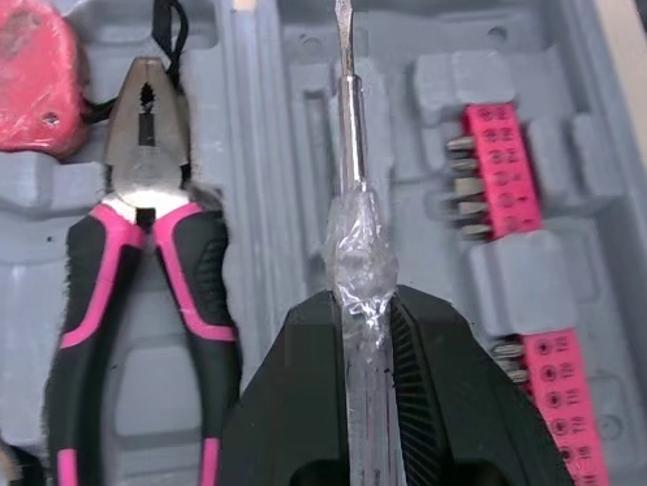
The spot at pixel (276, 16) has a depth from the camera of 18.1 centimetres.
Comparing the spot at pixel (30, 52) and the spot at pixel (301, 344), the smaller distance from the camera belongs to the spot at pixel (301, 344).
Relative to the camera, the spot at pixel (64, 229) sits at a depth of 16.9 centimetres.
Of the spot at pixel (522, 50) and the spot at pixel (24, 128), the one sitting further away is the spot at pixel (522, 50).
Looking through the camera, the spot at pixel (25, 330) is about 15.1 centimetres away.
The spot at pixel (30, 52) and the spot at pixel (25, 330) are 9.3 centimetres apart.
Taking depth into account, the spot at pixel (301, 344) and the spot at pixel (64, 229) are 12.5 centimetres apart.
